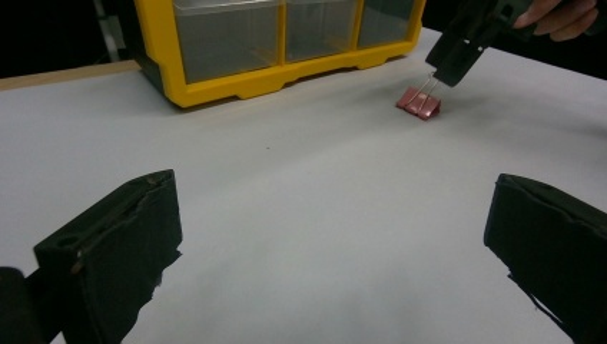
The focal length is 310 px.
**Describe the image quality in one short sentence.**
The image is somewhat soft and grainy, with dim, muted lighting.

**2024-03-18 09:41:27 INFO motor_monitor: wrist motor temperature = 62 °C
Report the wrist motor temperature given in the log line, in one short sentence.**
The wrist motor temperature is 62 °C.

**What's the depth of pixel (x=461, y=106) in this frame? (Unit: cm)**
37.6cm

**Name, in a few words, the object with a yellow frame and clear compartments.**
A storage organizer with drawers

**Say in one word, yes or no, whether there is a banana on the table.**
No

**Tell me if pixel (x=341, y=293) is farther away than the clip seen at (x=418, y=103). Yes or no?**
No

